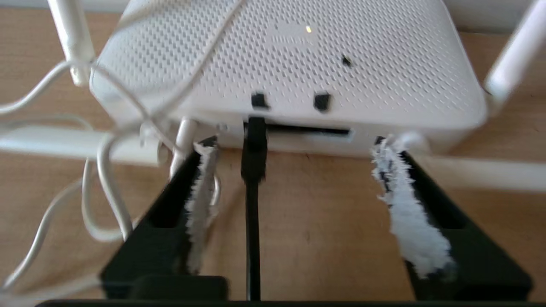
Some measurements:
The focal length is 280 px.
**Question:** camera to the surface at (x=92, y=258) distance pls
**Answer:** About 126 millimetres from the camera.

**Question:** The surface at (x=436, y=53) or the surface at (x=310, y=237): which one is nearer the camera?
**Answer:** The surface at (x=310, y=237), it seems.

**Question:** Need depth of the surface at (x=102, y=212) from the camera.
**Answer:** The depth is 137 millimetres.

